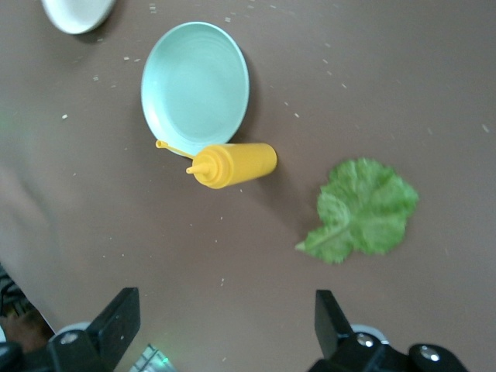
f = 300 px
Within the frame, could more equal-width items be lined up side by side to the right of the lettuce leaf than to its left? No
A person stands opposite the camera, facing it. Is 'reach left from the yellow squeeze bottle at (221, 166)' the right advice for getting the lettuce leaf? Yes
